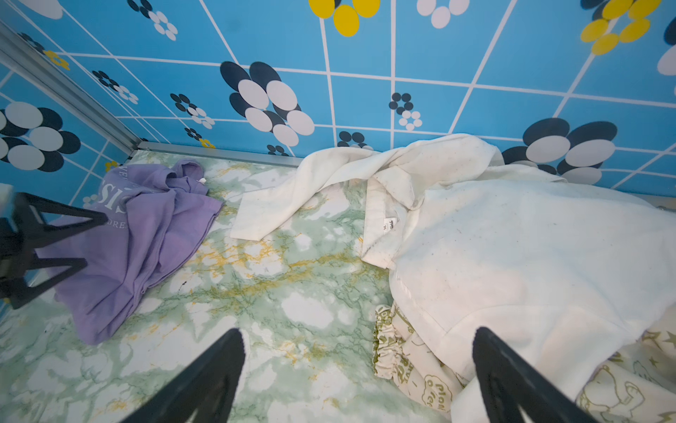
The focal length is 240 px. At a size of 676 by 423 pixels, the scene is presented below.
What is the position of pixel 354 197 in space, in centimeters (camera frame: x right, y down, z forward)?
(0.0, -1.3, 44.3)

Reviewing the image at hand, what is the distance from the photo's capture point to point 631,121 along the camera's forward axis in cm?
30.9

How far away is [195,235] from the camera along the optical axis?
44.7 cm

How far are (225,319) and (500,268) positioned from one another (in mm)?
392

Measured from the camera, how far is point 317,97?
39.9cm

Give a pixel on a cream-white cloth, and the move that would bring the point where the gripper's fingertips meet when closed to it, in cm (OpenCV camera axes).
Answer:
(512,256), offset (16.6, 0.1, 15.4)

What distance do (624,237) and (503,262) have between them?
125 mm

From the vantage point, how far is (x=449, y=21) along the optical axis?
0.883 ft

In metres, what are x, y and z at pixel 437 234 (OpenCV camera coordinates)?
(0.109, 0.037, 0.312)

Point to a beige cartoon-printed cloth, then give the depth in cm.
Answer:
[409, 366], 29.0 cm

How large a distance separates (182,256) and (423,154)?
0.461 meters

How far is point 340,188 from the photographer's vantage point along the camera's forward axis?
0.456 metres

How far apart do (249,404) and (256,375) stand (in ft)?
0.099

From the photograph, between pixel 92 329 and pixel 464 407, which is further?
pixel 92 329

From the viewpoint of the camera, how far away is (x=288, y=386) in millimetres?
317

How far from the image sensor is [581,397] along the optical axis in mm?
206

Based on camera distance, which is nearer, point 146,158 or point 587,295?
point 587,295

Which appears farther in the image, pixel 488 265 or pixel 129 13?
pixel 129 13

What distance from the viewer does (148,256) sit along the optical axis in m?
0.419
